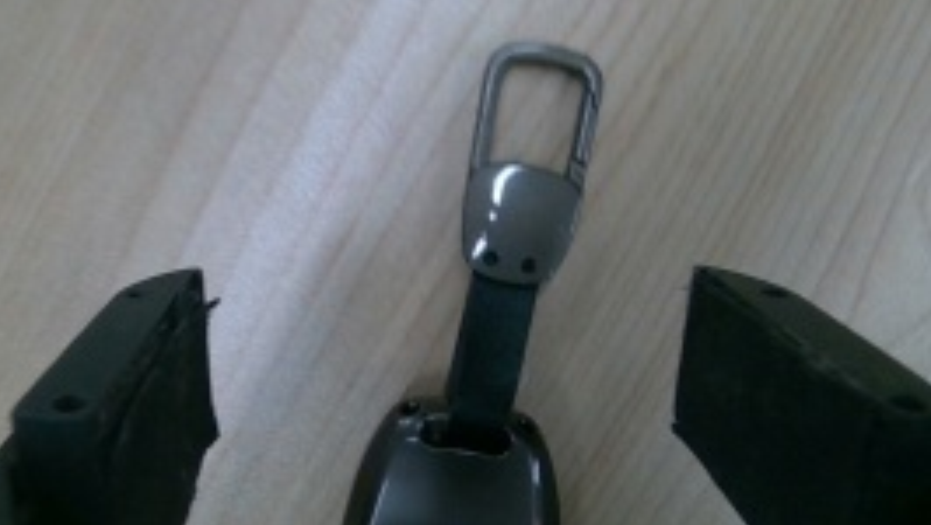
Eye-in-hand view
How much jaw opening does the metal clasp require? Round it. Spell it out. Two centimetres.
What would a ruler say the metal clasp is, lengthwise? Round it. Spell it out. Four centimetres.
